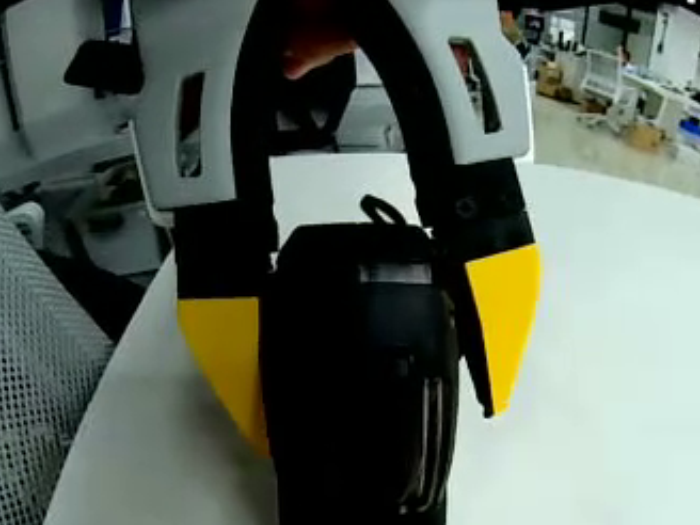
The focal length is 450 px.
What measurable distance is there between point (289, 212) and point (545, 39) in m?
5.16

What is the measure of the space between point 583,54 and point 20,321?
14.752 ft

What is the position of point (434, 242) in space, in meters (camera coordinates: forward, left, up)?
(0.118, -0.022, 0.006)

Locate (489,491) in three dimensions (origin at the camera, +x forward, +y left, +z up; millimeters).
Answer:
(141, -50, -80)

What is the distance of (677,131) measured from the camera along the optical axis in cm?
307.8

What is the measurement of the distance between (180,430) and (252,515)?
5.1 cm

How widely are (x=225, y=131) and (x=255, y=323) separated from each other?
0.05 m

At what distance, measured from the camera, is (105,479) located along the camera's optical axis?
0.14 meters

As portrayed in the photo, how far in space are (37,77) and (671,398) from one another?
254.1 centimetres

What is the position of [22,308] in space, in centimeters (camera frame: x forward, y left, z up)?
(18.1, 16.2, -1.3)

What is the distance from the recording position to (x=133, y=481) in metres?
0.14

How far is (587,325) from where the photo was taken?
22.2 centimetres

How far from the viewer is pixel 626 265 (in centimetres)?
28.2

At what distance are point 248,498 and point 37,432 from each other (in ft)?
0.38

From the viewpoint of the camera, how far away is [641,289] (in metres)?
0.26

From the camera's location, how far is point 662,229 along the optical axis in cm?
34.6

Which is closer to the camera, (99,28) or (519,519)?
(519,519)

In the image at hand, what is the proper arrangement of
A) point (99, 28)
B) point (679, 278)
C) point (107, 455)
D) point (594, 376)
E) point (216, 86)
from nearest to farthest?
point (216, 86)
point (107, 455)
point (594, 376)
point (679, 278)
point (99, 28)

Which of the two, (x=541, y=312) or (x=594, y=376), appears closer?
(x=594, y=376)

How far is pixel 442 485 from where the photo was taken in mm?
94

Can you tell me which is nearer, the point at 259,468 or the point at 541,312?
the point at 259,468

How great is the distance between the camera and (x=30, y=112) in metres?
1.76

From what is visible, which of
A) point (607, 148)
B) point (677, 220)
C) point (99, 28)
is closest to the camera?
point (677, 220)
